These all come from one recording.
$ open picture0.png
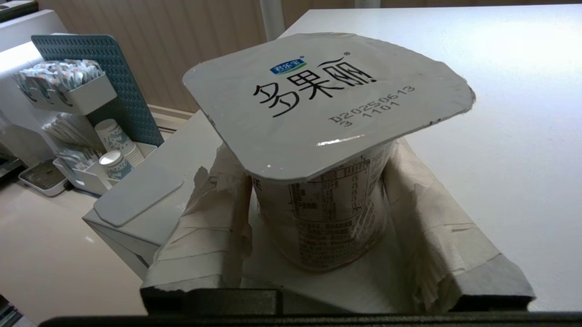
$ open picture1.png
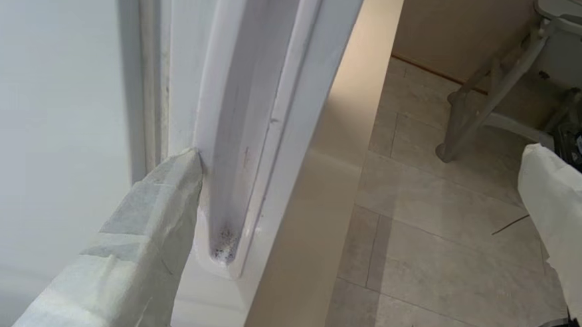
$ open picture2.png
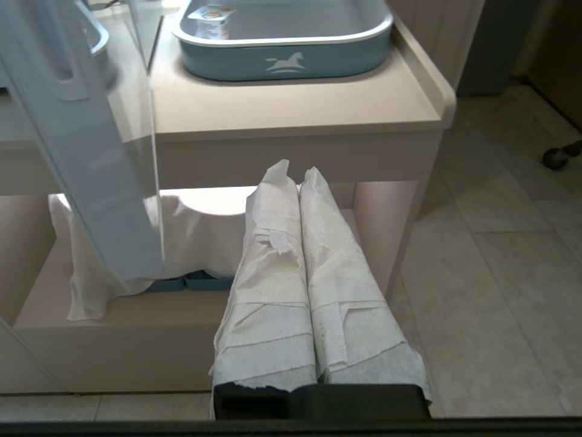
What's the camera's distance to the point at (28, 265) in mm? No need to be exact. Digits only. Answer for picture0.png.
707
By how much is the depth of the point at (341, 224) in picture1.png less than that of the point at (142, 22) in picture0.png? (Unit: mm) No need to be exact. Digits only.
464
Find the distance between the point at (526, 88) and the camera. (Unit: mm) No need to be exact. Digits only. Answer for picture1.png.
1594
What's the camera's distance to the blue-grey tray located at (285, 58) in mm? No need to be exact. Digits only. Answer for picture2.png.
578
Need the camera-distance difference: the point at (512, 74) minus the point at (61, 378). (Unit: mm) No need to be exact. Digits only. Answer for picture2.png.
1299
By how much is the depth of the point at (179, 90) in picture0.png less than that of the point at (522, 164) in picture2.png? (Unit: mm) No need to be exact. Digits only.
804
